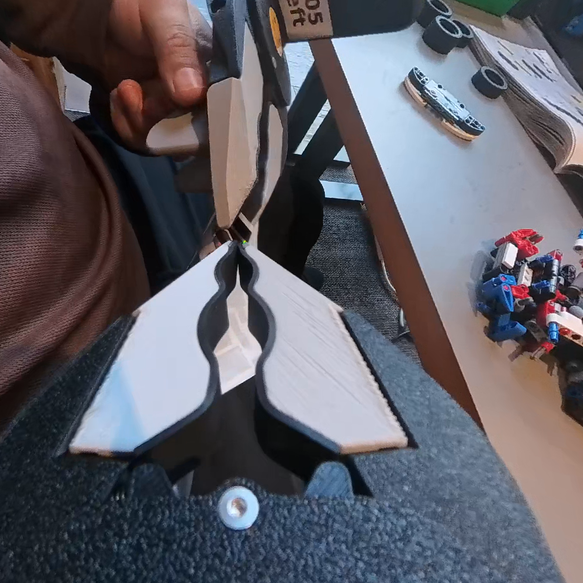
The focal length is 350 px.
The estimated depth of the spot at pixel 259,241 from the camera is 16.5 inches.
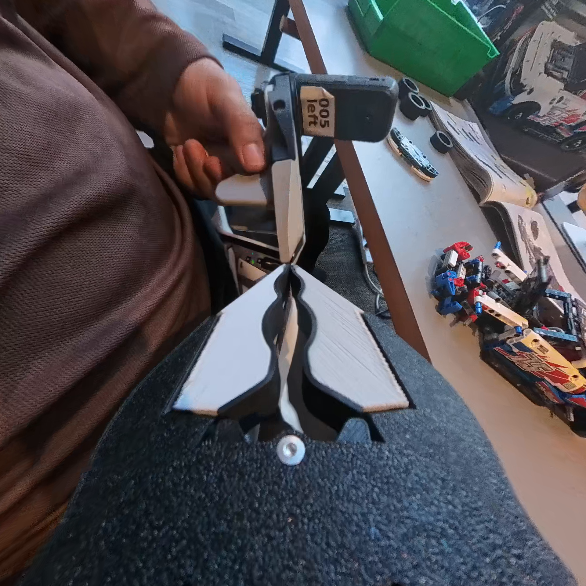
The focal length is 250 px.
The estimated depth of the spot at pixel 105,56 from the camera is 7.4 inches.
